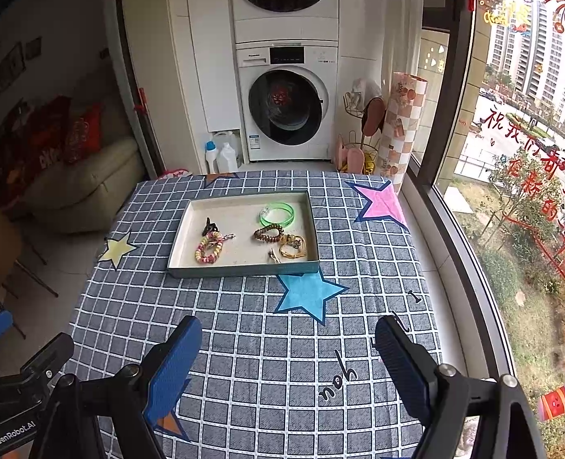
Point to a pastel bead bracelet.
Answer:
[208, 251]

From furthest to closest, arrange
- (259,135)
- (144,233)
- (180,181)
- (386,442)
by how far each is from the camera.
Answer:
1. (259,135)
2. (180,181)
3. (144,233)
4. (386,442)

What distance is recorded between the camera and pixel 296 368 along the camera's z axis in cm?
33.7

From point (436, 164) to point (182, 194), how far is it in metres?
1.25

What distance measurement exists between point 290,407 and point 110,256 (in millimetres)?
530

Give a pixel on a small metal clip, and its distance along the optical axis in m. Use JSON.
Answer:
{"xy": [273, 255], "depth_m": 0.488}

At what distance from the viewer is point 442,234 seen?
1.06 metres

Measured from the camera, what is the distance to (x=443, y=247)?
105.3 cm

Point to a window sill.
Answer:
(428, 235)

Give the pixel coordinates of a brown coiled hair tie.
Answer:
[269,232]

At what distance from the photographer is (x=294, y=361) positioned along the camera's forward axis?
0.34m

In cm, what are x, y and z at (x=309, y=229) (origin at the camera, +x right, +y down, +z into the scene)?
(5.7, 0.1, 53.3)

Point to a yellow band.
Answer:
(293, 246)

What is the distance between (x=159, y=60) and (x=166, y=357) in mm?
1399

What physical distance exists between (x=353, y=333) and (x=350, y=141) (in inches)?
57.87

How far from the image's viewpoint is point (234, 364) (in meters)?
0.34

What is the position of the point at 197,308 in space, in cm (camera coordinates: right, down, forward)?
(-15.5, 14.0, 41.6)

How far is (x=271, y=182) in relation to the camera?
0.67 metres

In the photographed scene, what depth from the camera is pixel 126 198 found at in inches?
54.85

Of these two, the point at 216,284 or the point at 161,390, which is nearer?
the point at 161,390

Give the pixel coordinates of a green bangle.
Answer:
(277, 214)

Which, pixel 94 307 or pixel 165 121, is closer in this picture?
pixel 94 307

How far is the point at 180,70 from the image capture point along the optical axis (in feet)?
3.39
